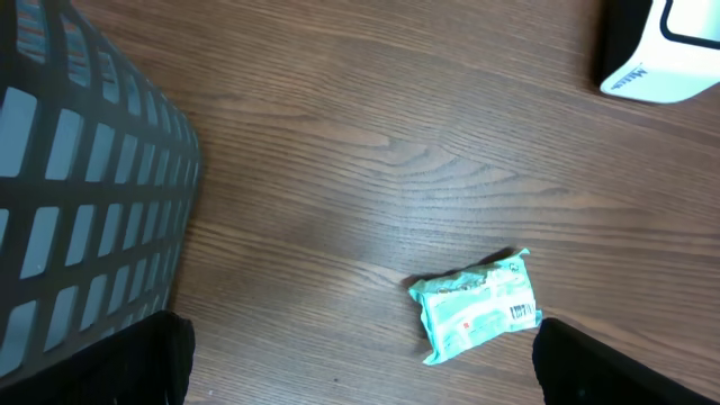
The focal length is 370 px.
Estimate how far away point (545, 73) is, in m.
0.36
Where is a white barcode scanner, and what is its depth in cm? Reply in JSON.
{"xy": [660, 65], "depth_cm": 30.8}
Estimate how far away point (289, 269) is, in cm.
34.9
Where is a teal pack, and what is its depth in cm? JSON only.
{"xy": [476, 302], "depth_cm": 33.4}
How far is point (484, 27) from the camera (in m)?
0.36
